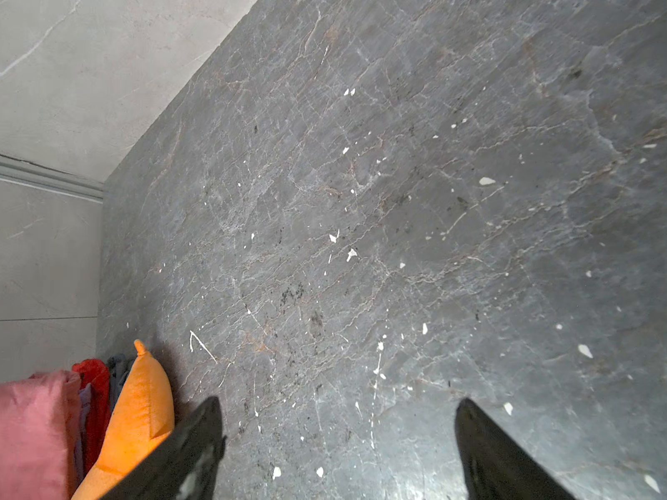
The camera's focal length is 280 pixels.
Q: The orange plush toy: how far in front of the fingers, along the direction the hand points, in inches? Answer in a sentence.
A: That'd be 5.4 inches.
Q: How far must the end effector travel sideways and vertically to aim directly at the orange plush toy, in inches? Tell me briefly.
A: About 8.4 inches left and 8.1 inches down.
